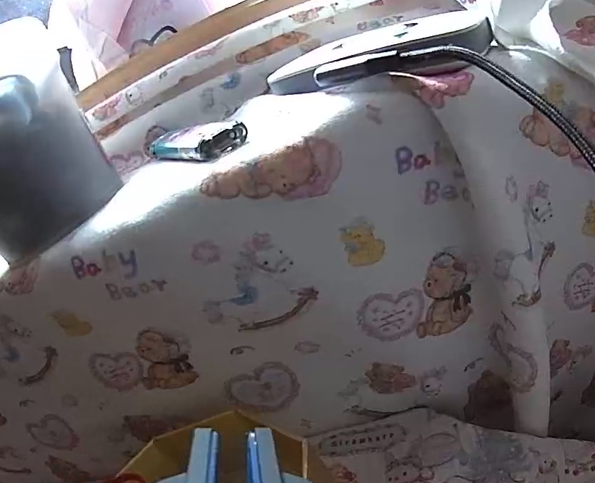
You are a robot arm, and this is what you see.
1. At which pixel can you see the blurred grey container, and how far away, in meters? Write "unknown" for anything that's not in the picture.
[26, 165], 0.171 m
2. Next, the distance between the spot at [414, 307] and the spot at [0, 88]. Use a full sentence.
In the real scene, the spot at [414, 307] and the spot at [0, 88] are separated by 0.201 m, point to point.
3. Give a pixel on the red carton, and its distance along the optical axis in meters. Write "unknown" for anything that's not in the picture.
unknown
